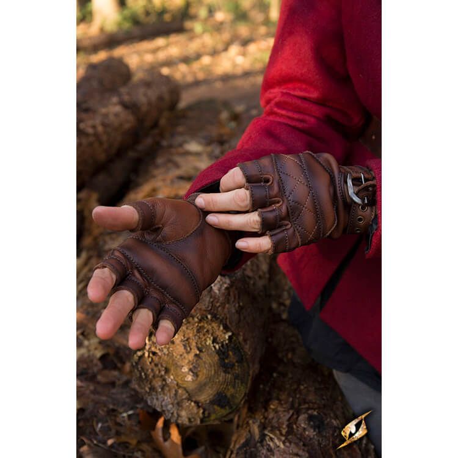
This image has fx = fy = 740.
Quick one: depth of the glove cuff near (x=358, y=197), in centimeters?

88.6 centimeters

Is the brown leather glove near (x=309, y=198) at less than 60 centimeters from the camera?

no

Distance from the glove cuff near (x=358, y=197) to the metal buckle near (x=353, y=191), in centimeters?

0.9 centimeters

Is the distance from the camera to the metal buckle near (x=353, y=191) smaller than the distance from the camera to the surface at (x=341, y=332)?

yes

